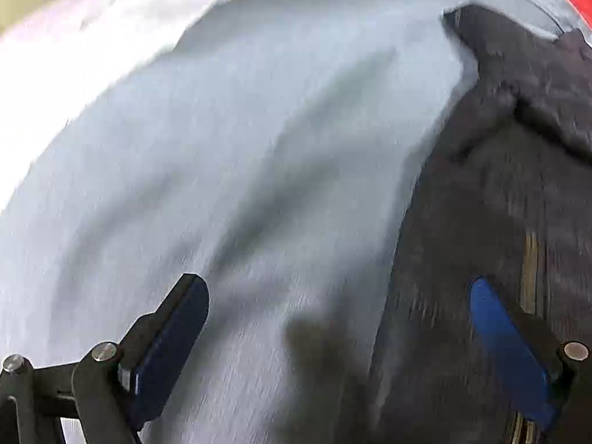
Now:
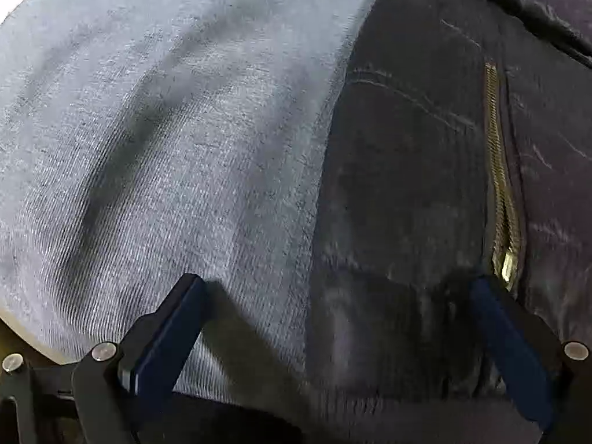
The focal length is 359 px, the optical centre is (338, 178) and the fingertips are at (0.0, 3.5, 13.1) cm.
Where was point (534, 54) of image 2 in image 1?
[574, 194]
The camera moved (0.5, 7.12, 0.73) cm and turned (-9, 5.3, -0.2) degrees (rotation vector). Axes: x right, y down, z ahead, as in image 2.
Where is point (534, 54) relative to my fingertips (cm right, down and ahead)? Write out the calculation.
In image 1: (574, 194)
Lens distortion: too large to triangulate
Estimated depth ≈ 23.3 cm
Right of the camera ≈ 15.0 cm
Down from the camera ≈ -9.5 cm
From the fingertips = (right, down, depth) - fingertips = (15.0, -9.5, 23.3) - (0.0, 3.5, 13.1) = (15.0, -13.0, 10.2) cm
Would the fingertips close on that exact spot? no
